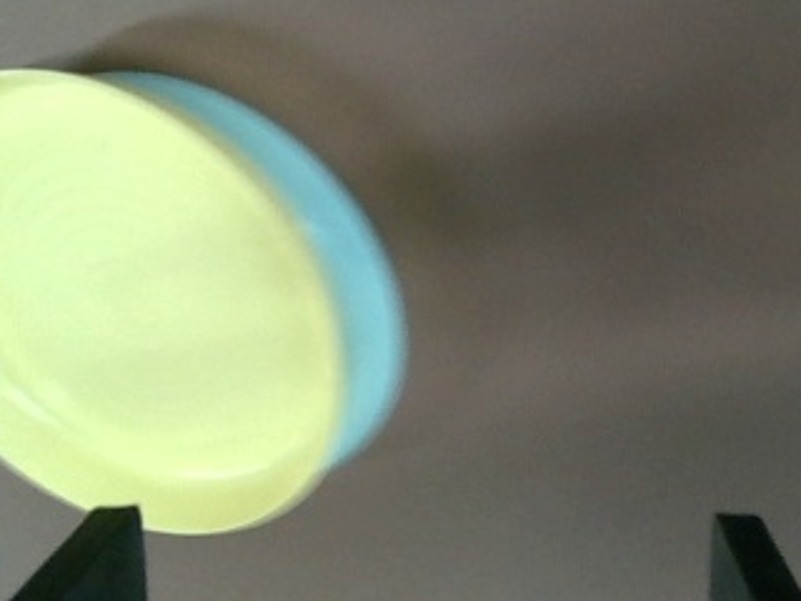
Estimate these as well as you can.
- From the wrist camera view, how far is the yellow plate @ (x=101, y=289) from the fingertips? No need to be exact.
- ~228 millimetres
